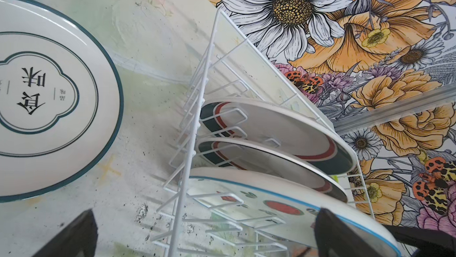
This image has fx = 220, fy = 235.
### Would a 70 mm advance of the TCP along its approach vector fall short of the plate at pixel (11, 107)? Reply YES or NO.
YES

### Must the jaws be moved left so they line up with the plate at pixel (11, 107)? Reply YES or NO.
YES

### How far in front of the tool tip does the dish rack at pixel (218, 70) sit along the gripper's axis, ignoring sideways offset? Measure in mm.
370 mm in the pointing direction.

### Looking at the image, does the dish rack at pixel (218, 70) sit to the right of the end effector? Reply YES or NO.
YES

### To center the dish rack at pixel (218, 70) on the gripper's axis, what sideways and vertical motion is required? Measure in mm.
It's 29 mm right and 71 mm down in the gripper's frame.

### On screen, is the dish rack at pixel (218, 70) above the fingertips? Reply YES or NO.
YES.

